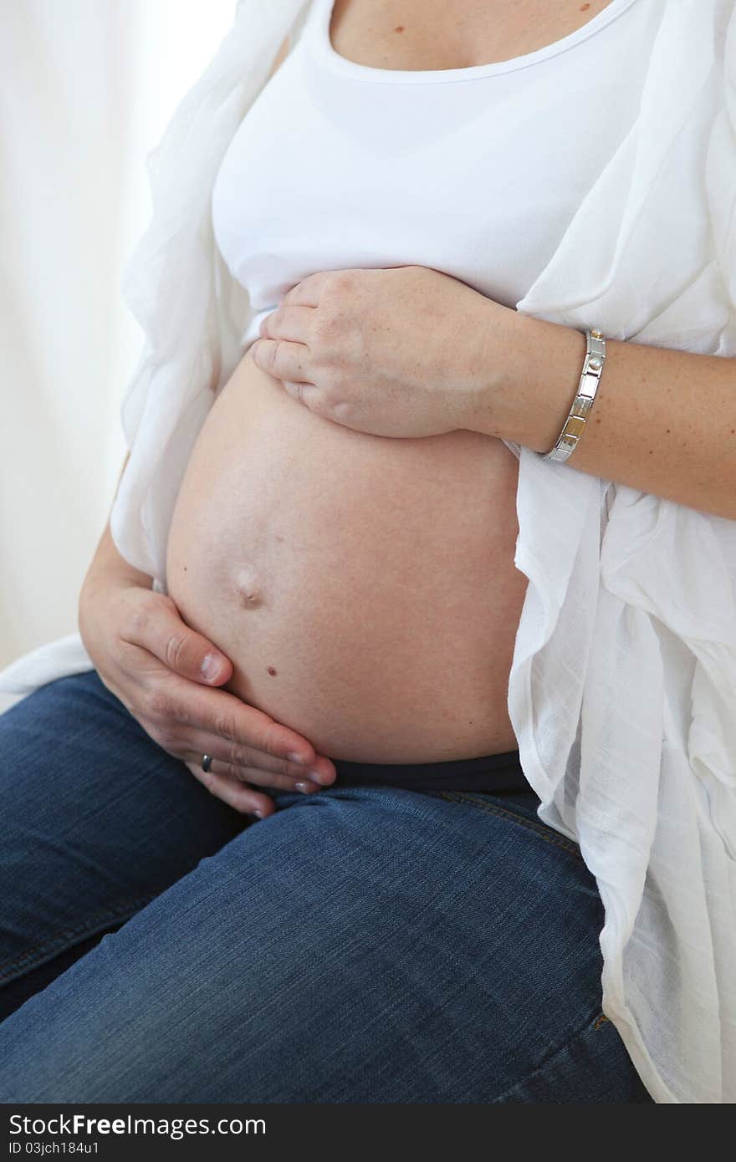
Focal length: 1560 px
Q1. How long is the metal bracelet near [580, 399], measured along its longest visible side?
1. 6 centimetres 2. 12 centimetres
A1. 1

